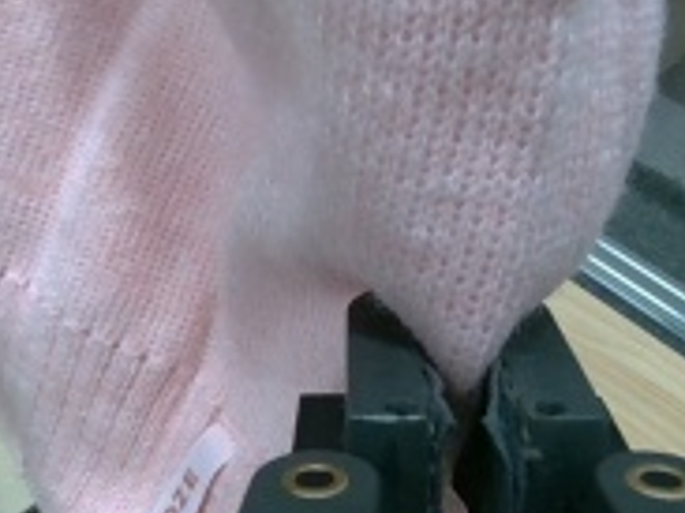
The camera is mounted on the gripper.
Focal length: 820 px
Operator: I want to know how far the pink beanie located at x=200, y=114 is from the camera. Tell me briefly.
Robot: 13.9 cm or so.
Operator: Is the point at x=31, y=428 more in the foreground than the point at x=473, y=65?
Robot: No.
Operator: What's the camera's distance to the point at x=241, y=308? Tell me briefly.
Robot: Looks like 14.6 cm.
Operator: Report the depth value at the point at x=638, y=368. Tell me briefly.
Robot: Around 42.2 cm.
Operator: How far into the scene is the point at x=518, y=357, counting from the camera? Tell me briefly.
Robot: Looks like 8.8 cm.
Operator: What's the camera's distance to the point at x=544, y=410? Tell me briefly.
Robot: 7.8 cm.
